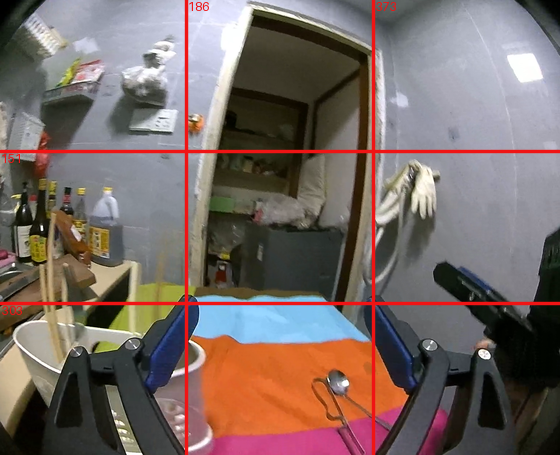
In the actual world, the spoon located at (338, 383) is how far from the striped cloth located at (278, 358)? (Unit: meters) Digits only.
0.11
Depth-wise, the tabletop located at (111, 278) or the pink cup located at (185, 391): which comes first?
pink cup
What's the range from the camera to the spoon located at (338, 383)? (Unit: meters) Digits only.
0.26
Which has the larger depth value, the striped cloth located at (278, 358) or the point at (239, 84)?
point at (239, 84)
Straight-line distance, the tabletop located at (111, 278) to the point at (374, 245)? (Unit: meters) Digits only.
0.92
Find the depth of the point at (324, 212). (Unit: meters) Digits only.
1.69
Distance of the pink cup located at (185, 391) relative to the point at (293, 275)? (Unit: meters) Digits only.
1.18
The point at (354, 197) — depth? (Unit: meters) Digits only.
1.05
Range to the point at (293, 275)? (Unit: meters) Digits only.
1.28
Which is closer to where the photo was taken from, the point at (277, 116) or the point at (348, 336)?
point at (348, 336)
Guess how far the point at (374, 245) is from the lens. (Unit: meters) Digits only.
0.82
